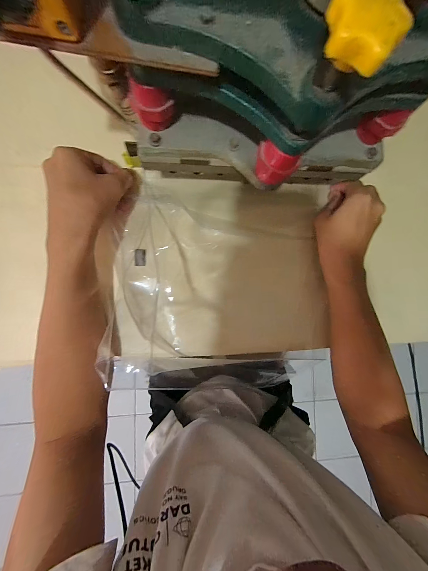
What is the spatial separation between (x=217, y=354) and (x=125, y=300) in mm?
151

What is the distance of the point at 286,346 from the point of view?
33.6 centimetres

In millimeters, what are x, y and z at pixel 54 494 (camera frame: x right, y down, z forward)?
(-146, 193, 205)

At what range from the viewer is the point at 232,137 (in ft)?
0.734

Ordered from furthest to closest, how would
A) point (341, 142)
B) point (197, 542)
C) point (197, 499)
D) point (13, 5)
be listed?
point (341, 142)
point (197, 499)
point (197, 542)
point (13, 5)

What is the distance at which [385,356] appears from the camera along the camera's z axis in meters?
0.293

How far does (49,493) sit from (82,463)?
1.21 inches

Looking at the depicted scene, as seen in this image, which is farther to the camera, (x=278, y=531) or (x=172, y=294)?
(x=172, y=294)

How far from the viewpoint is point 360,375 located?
292mm

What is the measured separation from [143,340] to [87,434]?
0.117 metres

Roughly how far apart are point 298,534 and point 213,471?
0.100 meters

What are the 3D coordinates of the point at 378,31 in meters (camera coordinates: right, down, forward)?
(0.073, -0.113, 0.099)

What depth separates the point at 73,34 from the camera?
0.133 m

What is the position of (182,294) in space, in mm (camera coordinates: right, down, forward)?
(-45, 13, 316)

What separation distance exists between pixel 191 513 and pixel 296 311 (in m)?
0.260

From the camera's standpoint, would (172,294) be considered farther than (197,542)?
Yes

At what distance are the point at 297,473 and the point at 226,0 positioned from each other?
408 millimetres

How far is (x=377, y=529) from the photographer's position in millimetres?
194

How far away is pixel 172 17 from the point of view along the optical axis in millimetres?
134

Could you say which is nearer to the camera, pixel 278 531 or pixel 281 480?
pixel 278 531

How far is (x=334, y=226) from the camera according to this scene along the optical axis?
29.0cm

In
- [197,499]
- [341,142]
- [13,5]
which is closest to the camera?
[13,5]

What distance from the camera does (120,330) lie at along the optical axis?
303 millimetres
